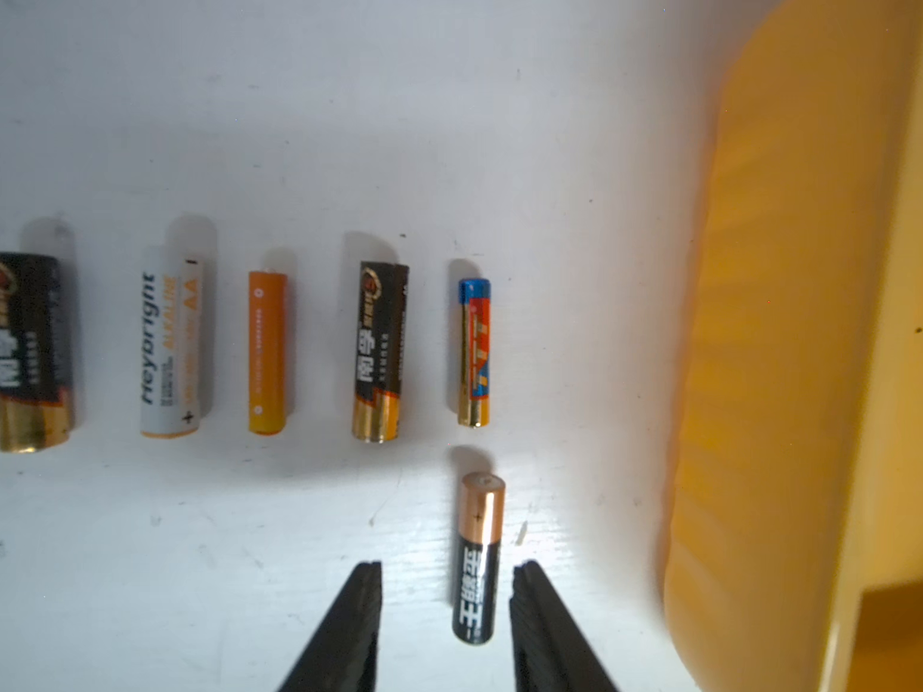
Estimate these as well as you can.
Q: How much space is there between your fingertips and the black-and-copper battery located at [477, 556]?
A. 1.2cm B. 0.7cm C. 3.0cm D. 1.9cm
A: C
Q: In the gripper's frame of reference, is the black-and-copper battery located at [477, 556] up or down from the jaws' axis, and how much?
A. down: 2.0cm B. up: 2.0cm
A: A
